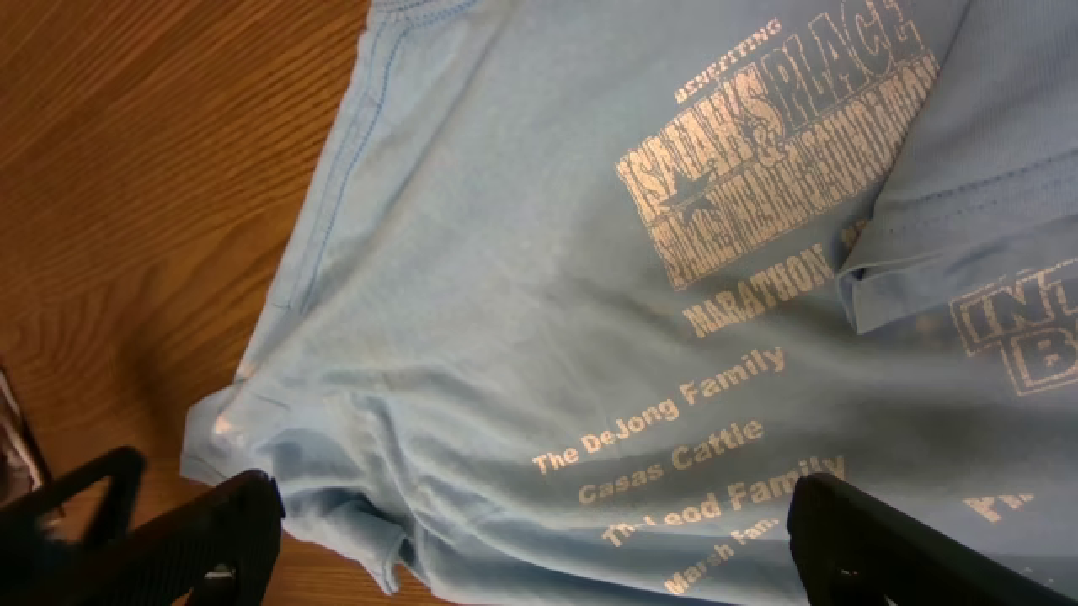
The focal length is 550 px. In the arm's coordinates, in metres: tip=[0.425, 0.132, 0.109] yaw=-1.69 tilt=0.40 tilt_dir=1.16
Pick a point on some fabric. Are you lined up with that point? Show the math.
Fabric: at (676, 280)
Spot straight below the gripper: (657, 305)
Error right in the image ≈ 0.007 m
Error up in the image ≈ 0.010 m
Image right, in the arm's axes = (cos(yaw), sin(yaw)) = (cos(-1.69), sin(-1.69)) = (-0.119, -0.993)
Image up, in the arm's axes = (-sin(yaw), cos(yaw)) = (0.993, -0.119)
Move = error right × image right + error up × image up = 0.007 × (-0.119, -0.993) + 0.010 × (0.993, -0.119) = (0.009, -0.008) m
Target = tip + move = (0.425, 0.132) + (0.009, -0.008) = (0.434, 0.124) m
Distance to move = √(0.009² + (-0.008)²) = 0.012 m
Lined up (within 0.02 m)? 0.012 < 0.02, so yes
